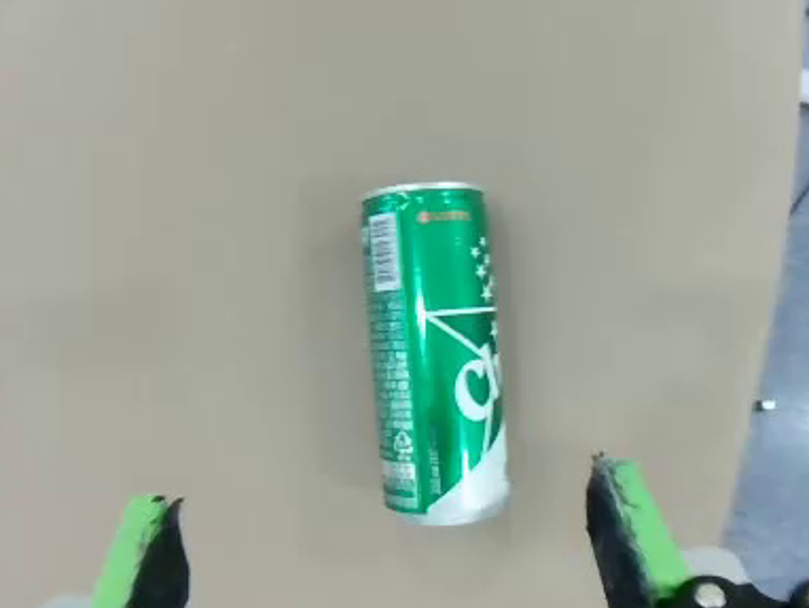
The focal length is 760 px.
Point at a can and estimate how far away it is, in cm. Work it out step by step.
Pixel: (426, 234)
Edges: (424, 182), (448, 524)
Span in the image = √((448 - 424)² + (524 - 182)²) = 343 px
True span ≈ 13.3 cm
Depth = focal length · true span / span in the image = 760 · 13.3 / 343 = 29.5 cm
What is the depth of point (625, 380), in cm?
33.3
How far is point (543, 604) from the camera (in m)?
0.332
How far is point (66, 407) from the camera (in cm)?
36.2
